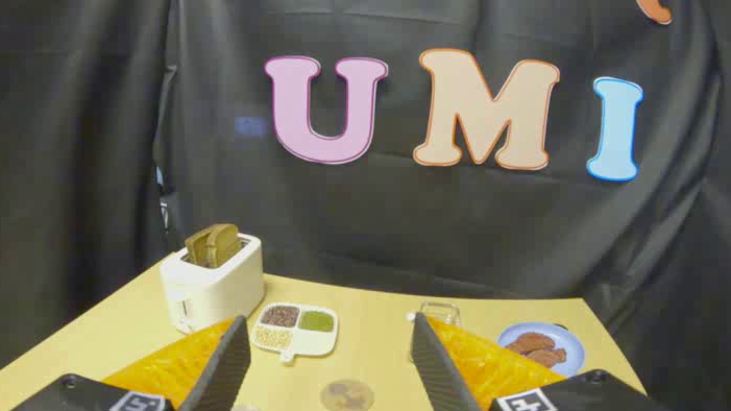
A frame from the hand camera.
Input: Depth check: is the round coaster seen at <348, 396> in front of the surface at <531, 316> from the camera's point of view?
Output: Yes.
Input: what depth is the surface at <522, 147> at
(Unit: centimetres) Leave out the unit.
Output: 76.0
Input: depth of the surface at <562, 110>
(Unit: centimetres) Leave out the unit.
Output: 72.7
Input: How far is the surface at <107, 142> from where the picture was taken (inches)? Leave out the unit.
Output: 28.5
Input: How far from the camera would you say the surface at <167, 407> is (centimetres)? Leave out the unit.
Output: 6.4
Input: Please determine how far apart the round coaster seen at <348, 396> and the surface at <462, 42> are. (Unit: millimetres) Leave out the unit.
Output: 857
